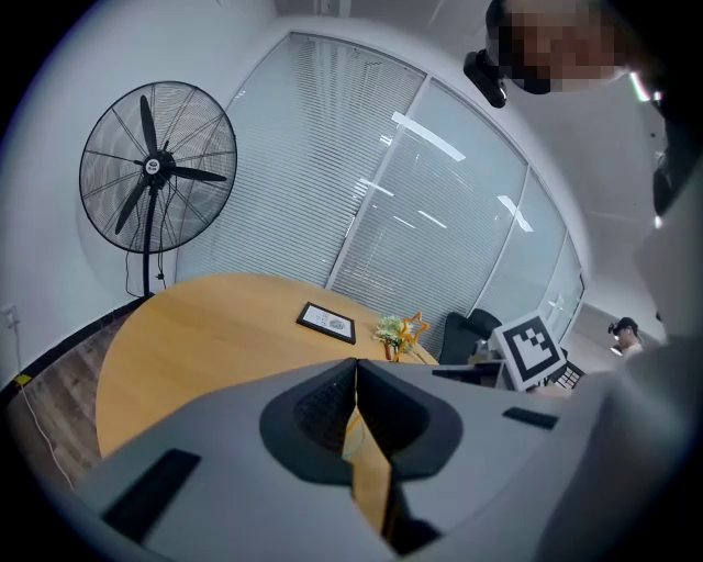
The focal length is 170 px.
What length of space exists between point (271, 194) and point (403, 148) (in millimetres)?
810

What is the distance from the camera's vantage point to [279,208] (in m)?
0.844

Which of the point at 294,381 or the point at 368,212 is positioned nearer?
the point at 294,381

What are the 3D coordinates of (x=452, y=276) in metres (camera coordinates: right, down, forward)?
(0.688, -0.026, 1.056)

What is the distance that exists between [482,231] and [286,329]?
1336 mm

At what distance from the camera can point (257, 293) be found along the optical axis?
0.548 meters

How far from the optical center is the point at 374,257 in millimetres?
972

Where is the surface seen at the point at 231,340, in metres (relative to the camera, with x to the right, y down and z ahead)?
(-0.274, 0.138, 0.312)

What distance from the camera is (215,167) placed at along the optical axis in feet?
1.863

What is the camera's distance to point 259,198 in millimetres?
814

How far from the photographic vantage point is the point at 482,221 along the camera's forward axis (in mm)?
966

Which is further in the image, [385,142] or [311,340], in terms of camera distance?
[385,142]

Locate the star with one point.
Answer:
(414, 327)

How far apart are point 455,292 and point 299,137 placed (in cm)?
142.2

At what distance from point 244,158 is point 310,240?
646 mm

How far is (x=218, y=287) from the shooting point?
461 mm

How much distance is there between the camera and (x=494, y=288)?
112.2 centimetres

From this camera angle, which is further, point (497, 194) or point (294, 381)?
point (497, 194)
